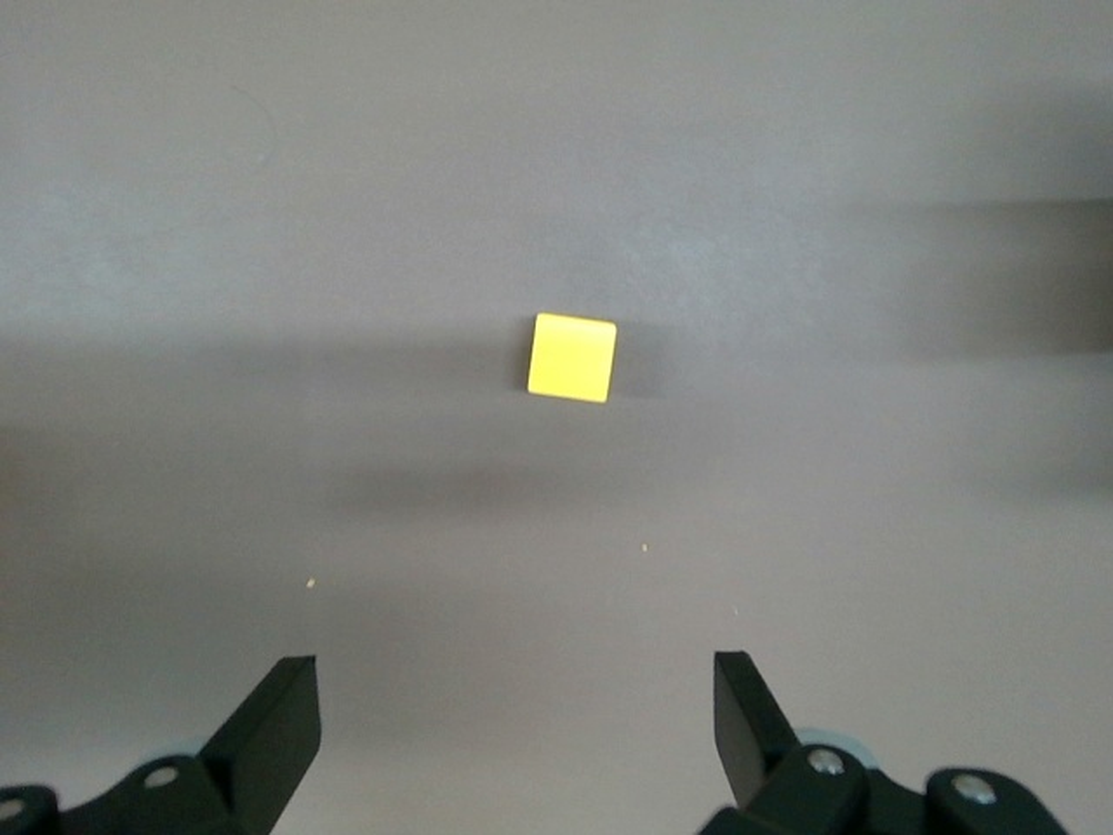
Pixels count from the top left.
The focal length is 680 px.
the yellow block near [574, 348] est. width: 49 mm.
